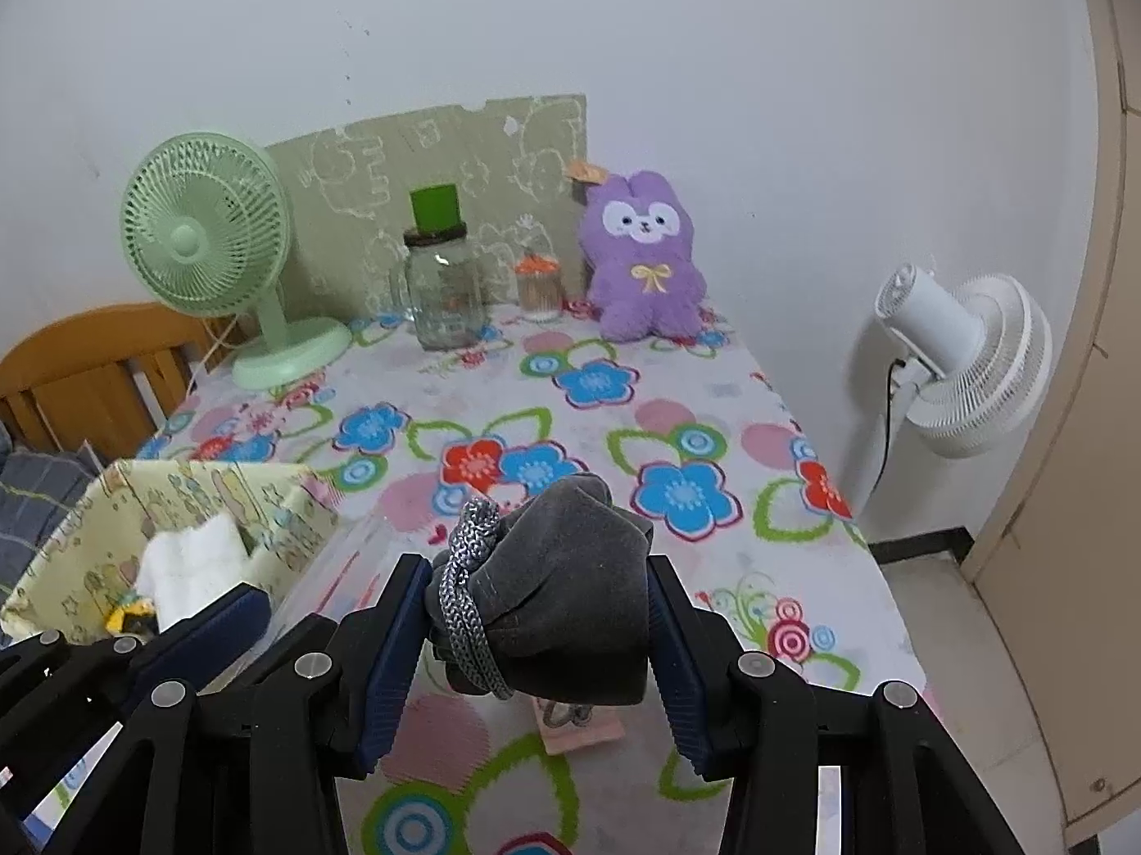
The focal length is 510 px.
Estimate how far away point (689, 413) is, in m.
0.436
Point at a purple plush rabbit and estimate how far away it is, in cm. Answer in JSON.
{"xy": [635, 235], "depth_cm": 53.0}
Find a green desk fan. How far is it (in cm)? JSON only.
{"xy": [207, 217], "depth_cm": 39.2}
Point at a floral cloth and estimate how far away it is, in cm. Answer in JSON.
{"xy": [480, 838], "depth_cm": 18.0}
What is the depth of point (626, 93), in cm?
51.8
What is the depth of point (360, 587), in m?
0.300
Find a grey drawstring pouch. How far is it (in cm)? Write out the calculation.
Location: (558, 590)
Edge pixels: (468, 585), (645, 590)
Size in the image = sqrt((645 - 468)^2 + (590 - 585)^2) = 177 px
True size: about 3.8 cm
Depth = focal length * true size / size in the image = 510 * 3.8 / 177 = 10.9 cm
